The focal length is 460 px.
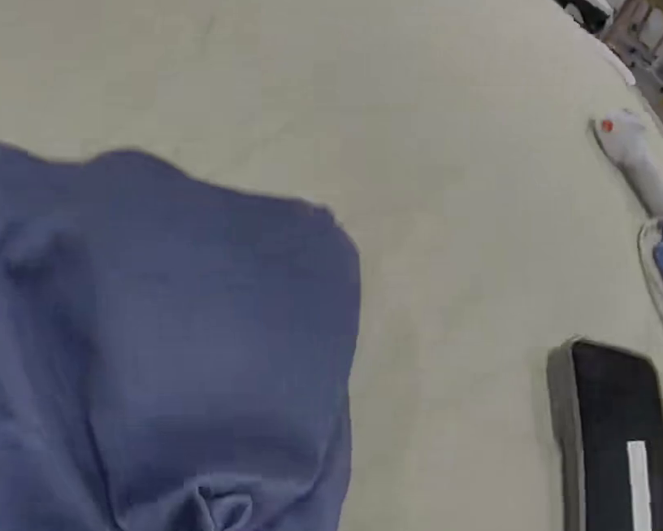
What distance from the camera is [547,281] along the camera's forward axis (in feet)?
0.835

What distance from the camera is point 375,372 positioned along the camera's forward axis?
18.6cm

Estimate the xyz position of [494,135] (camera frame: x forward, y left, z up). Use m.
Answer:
(0.326, -0.121, 0.096)

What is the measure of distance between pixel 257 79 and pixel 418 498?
0.247 m

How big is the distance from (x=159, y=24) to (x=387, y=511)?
327 mm

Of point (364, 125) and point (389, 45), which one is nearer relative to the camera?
point (364, 125)

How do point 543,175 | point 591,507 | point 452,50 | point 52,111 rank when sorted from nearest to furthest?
1. point 591,507
2. point 52,111
3. point 543,175
4. point 452,50

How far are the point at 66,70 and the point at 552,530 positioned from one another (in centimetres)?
35.5

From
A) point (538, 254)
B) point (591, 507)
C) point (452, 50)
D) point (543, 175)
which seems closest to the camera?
point (591, 507)

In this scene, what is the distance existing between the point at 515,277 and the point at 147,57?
253mm

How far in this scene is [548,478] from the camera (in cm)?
18.4

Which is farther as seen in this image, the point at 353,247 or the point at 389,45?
the point at 389,45

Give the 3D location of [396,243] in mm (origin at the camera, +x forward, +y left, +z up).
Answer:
(230, -32, 11)

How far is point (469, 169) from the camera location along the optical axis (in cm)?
28.8

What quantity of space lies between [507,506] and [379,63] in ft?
0.972

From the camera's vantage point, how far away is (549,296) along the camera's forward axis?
0.814 ft

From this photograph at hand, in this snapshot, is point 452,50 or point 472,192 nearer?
point 472,192

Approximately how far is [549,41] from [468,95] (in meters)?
0.329

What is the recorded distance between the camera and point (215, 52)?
0.284 metres

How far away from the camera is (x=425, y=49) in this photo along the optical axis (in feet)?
1.235

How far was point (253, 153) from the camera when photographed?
23.7cm

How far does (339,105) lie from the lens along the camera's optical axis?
0.283 m

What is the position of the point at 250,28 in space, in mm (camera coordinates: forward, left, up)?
(315, 50, 177)
